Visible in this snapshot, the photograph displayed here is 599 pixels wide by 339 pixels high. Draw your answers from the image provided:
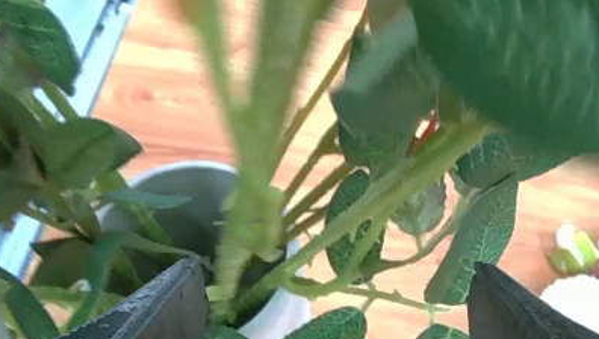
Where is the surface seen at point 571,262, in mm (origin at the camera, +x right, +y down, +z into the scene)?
(185, 63, 431)

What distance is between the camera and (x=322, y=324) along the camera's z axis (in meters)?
0.178

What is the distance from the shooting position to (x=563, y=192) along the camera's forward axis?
0.487 metres

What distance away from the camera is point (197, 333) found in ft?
0.455

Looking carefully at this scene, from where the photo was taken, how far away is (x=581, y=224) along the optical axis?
472 millimetres

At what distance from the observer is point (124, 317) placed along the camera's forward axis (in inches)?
4.23

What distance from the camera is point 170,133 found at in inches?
19.79

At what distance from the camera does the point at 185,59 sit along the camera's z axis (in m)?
0.544

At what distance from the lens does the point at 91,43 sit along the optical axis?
55.7 cm

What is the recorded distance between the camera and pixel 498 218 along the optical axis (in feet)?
0.545
